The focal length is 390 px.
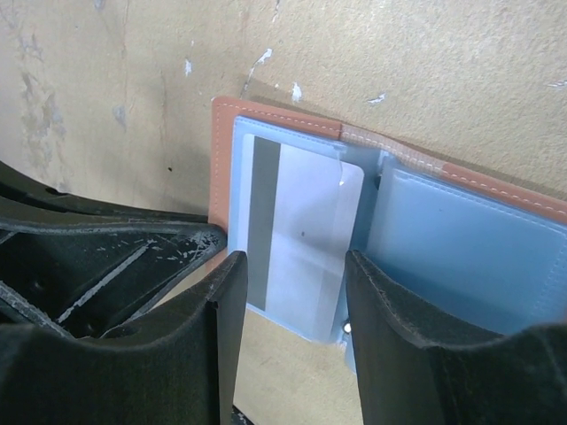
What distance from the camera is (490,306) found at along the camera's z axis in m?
0.112

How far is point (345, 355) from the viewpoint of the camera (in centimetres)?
18.3

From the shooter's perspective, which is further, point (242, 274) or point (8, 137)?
point (8, 137)

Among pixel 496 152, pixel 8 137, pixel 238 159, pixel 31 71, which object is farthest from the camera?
pixel 8 137

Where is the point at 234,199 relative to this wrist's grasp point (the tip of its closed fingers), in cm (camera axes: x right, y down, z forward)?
(-2.6, -2.3, 2.4)

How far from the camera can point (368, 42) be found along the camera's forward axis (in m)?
0.131

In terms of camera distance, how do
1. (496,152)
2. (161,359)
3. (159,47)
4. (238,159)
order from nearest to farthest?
1. (161,359)
2. (496,152)
3. (238,159)
4. (159,47)

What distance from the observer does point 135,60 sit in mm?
226

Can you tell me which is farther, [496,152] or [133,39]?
[133,39]

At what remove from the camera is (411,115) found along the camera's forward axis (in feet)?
0.422

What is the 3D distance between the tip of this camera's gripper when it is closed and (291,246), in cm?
1.5

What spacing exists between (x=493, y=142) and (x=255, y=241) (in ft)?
0.338

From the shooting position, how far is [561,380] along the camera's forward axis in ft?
0.101

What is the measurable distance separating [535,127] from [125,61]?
21.9 cm

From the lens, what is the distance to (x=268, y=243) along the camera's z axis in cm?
17.1

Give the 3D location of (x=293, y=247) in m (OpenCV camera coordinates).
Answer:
(0.004, 0.015, 0.163)

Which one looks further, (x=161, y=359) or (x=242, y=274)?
(x=242, y=274)

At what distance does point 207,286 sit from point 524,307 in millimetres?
90

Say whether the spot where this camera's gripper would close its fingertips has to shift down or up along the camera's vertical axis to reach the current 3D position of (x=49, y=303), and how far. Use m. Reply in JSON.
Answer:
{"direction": "down", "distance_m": 0.021}

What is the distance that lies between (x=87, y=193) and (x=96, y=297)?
18.6cm

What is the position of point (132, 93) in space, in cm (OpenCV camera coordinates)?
(-9.2, -7.2, 23.8)

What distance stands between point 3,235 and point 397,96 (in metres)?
0.161

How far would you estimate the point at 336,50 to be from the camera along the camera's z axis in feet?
0.459

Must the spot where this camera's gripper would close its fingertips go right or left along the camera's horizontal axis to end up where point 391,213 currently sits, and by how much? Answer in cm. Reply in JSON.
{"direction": "right", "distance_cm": 3.1}

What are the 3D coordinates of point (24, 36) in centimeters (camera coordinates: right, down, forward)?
(-20.9, -14.2, 31.9)

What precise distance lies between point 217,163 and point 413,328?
0.139m

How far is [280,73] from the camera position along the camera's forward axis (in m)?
0.160
